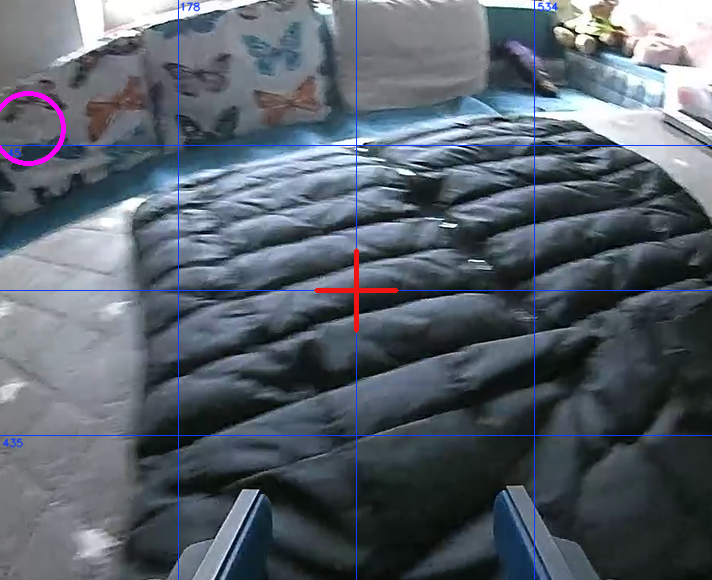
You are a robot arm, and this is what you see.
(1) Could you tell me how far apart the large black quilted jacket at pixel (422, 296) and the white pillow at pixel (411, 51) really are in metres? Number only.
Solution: 1.710
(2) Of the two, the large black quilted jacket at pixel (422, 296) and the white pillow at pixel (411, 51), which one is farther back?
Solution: white pillow
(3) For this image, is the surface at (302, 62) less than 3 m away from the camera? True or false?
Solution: True.
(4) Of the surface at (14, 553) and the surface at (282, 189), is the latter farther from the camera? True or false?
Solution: True.
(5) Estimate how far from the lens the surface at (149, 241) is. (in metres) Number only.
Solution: 0.344
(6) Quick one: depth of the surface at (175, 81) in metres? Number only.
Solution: 1.507
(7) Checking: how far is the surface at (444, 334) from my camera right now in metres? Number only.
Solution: 0.232
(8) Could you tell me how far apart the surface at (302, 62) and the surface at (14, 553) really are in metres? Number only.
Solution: 1.720
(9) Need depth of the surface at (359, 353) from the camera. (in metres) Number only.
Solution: 0.225
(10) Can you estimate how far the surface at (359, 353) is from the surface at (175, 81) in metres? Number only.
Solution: 1.626
